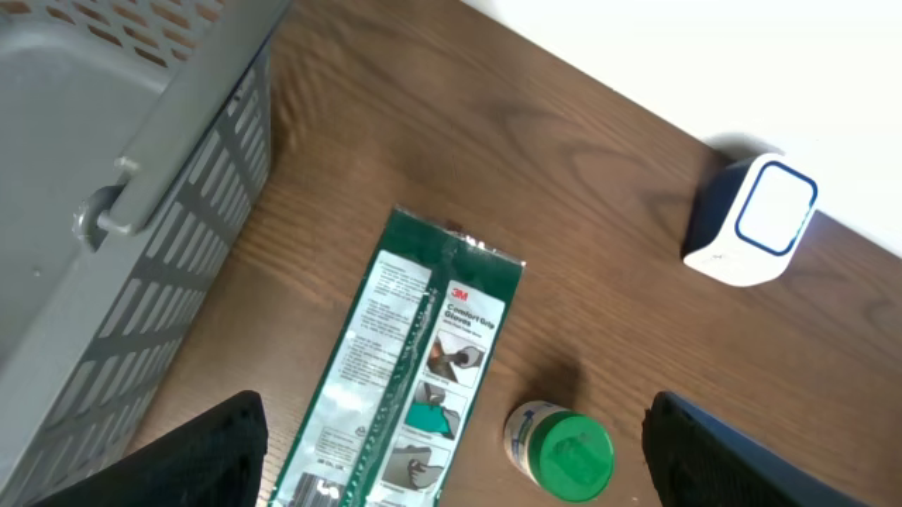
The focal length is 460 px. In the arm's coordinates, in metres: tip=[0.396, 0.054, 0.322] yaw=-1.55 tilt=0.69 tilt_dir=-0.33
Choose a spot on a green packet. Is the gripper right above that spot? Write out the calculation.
Green packet: at (389, 410)
Spot straight below the gripper: (352, 359)
Gap right in the image: about 0.033 m
Gap up in the image: about -0.043 m
Image right, in the arm's axes = (cos(yaw), sin(yaw)) = (cos(-1.55), sin(-1.55)) = (0.021, -1.000)
Image up, in the arm's axes = (-sin(yaw), cos(yaw)) = (1.000, 0.021)
Move = gap right * image right + gap up * image up = 0.033 * (0.021, -1.000) + (-0.043) * (1.000, 0.021) = (-0.042, -0.034) m
Goal = tip + move = (0.396, 0.054) + (-0.042, -0.034) = (0.354, 0.020) m
Distance to move = sqrt((-0.042)^2 + (-0.034)^2) = 0.054 m
Lined up (within 0.02 m)? 0.054 >= 0.02, so no
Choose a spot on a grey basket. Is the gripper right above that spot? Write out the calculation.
Grey basket: at (92, 340)
Spot straight below the gripper: (352, 359)
Gap right in the image: about -0.103 m
Gap up in the image: about 0.015 m
Image right, in the arm's axes = (cos(yaw), sin(yaw)) = (cos(-1.55), sin(-1.55)) = (0.021, -1.000)
Image up, in the arm's axes = (-sin(yaw), cos(yaw)) = (1.000, 0.021)
Move = gap right * image right + gap up * image up = -0.103 * (0.021, -1.000) + 0.015 * (1.000, 0.021) = (0.013, 0.103) m
Goal = tip + move = (0.396, 0.054) + (0.013, 0.103) = (0.409, 0.157) m
Distance to move = sqrt(0.013^2 + 0.103^2) = 0.104 m
Lined up (within 0.02 m)? 0.104 >= 0.02, so no
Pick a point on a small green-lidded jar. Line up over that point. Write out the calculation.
Small green-lidded jar: at (558, 445)
Spot straight below the gripper: (352, 359)
Gap right in the image: about 0.157 m
Gap up in the image: about -0.064 m
Image right, in the arm's axes = (cos(yaw), sin(yaw)) = (cos(-1.55), sin(-1.55)) = (0.021, -1.000)
Image up, in the arm's axes = (-sin(yaw), cos(yaw)) = (1.000, 0.021)
Move = gap right * image right + gap up * image up = 0.157 * (0.021, -1.000) + (-0.064) * (1.000, 0.021) = (-0.061, -0.158) m
Goal = tip + move = (0.396, 0.054) + (-0.061, -0.158) = (0.335, -0.104) m
Distance to move = sqrt((-0.061)^2 + (-0.158)^2) = 0.169 m
Lined up before the move (within 0.02 m)? 0.169 >= 0.02, so no
